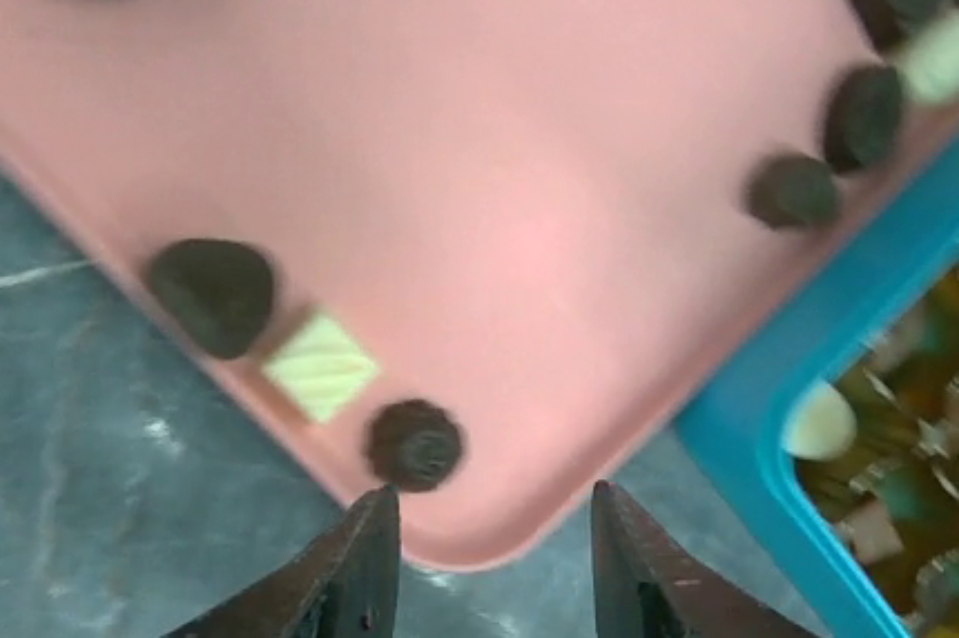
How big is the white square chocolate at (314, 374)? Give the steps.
True size: about 2.4 cm
Edges: (290, 399), (352, 337)
Apparent size = sqrt((352 - 290)^2 + (399 - 337)^2) = 88 px
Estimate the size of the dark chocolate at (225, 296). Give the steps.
True size: about 3.0 cm
Edges: (175, 246), (260, 331)
Apparent size = sqrt((260 - 175)^2 + (331 - 246)^2) = 120 px
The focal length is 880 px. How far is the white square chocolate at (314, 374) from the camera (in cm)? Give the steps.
Depth = focal length * true size / apparent size = 880 * 2.4 / 88 = 24.0 cm
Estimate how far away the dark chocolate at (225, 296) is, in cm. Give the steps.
Depth = focal length * true size / apparent size = 880 * 3.0 / 120 = 22.0 cm
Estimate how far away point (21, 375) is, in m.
0.236
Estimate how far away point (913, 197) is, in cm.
27.8
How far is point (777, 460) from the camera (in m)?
0.238
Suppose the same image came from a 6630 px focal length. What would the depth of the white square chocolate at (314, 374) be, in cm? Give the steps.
Depth = focal length * true size / apparent size = 6630 * 2.4 / 88 = 180.8 cm
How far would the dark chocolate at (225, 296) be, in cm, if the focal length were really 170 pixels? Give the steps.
Depth = focal length * true size / apparent size = 170 * 3.0 / 120 = 4.2 cm
